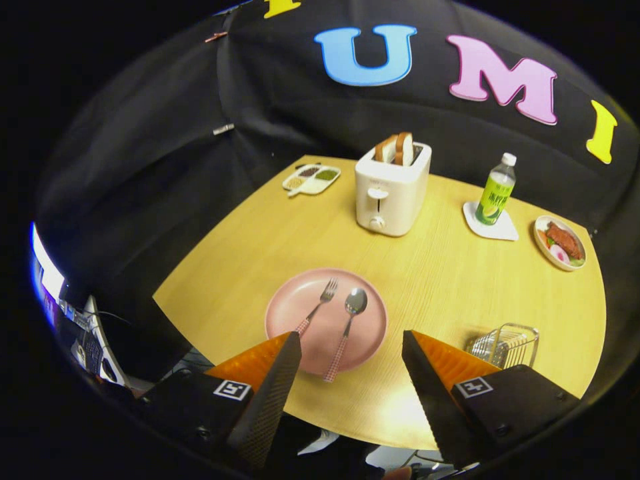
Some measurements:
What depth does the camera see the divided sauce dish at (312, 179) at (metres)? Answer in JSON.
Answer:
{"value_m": 0.715}
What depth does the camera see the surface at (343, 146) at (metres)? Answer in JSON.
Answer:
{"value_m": 0.800}
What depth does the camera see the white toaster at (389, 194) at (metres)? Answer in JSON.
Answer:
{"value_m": 0.395}
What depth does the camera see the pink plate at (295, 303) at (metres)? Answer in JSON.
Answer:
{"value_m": 0.392}
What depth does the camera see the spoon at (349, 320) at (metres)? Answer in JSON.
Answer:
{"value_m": 0.349}
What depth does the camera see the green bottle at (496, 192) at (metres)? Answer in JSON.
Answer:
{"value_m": 0.356}
